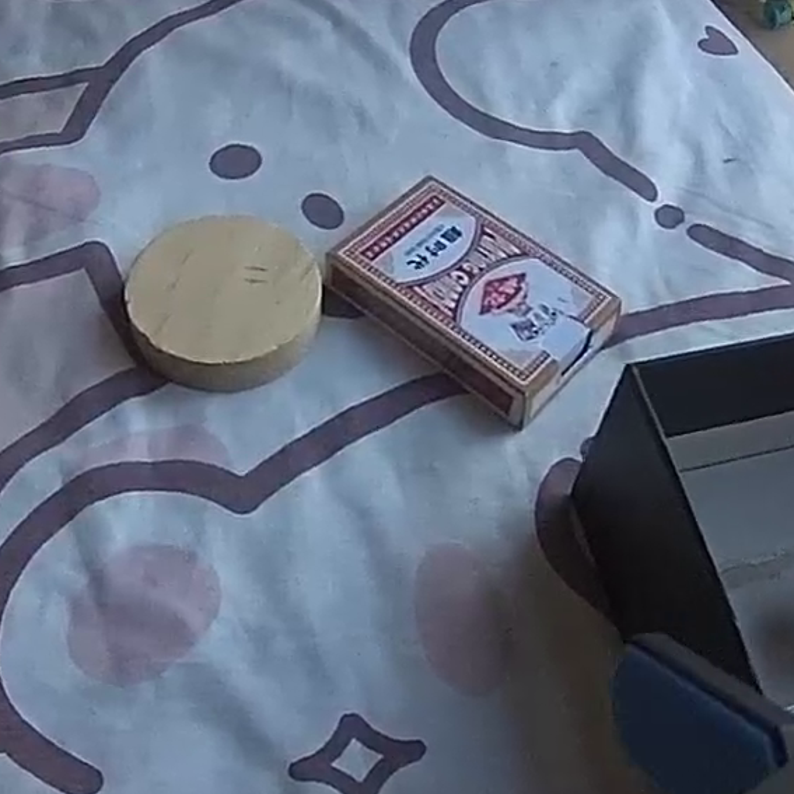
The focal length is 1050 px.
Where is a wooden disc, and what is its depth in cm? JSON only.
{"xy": [219, 297], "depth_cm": 34.7}
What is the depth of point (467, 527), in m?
0.312
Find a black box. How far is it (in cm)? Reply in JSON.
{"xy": [726, 462], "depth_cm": 31.7}
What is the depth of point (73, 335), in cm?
35.6
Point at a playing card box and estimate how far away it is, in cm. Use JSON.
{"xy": [461, 284], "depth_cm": 34.6}
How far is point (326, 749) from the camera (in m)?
0.274
